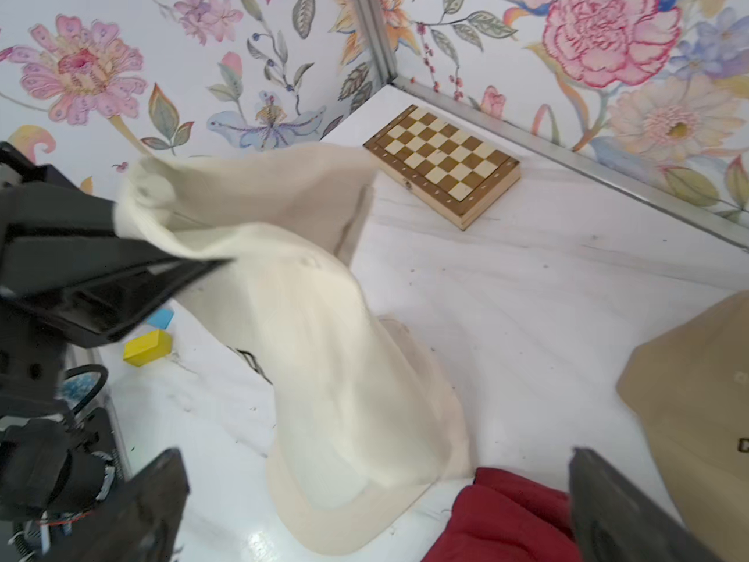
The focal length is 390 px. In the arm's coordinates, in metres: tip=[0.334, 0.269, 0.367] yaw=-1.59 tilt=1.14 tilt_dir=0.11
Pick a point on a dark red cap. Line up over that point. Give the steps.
Dark red cap: pixel (500, 546)
Where the gripper would land: (472, 544)
Error right in the image ≈ 0.021 m
Error up in the image ≈ -0.002 m
Image right, in the arm's axes = (cos(yaw), sin(yaw)) = (cos(-1.59), sin(-1.59)) = (-0.019, -1.000)
Image up, in the arm's axes = (-sin(yaw), cos(yaw)) = (1.000, -0.019)
Move = error right * image right + error up * image up = 0.021 * (-0.019, -1.000) + (-0.002) * (1.000, -0.019) = (-0.002, -0.021) m
Target = tip + move = (0.334, 0.269) + (-0.002, -0.021) = (0.332, 0.248) m
Distance to move = sqrt((-0.002)^2 + (-0.021)^2) = 0.021 m
Already lined up (within 0.02 m)? 0.021 >= 0.02, so no
